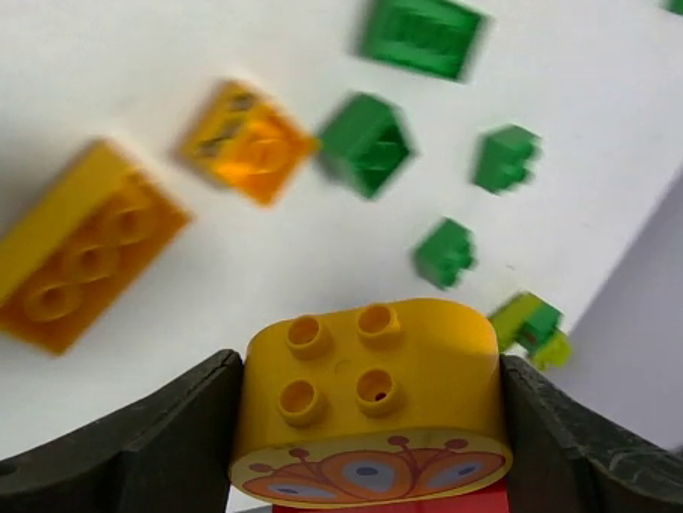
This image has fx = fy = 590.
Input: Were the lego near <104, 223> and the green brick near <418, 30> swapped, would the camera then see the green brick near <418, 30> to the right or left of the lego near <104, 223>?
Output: left
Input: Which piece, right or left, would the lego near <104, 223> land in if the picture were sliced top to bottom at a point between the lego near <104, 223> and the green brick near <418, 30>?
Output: left
